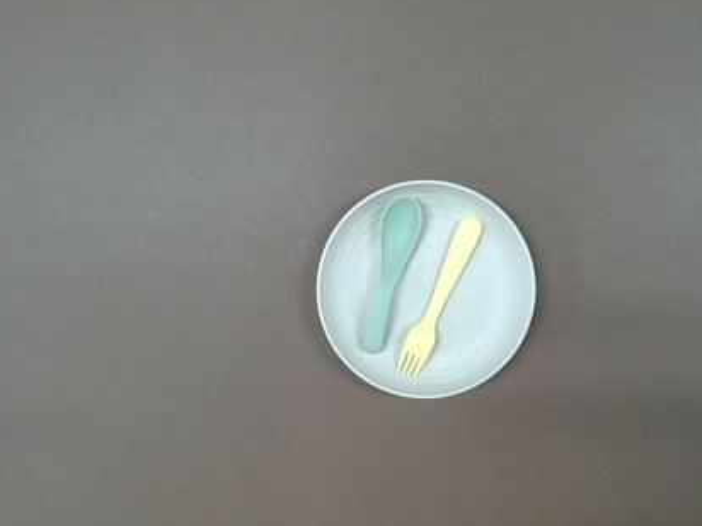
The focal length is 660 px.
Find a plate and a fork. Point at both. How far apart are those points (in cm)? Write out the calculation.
Plate: pixel (505, 302), depth ≈ 62.0 cm
Fork: pixel (438, 295), depth ≈ 61.8 cm
Gap in the image plane ≈ 6.3 cm
Depth gap = 62.0 − 61.8 = 0.2 cm
Straight-line distance = √(gap in the image plane² + depth gap²) = √(6.3² + 0.2²) = 6.3 cm
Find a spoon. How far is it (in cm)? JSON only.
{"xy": [391, 268], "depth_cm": 61.4}
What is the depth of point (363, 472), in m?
0.660
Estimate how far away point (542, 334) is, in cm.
63.2
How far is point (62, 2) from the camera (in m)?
0.587
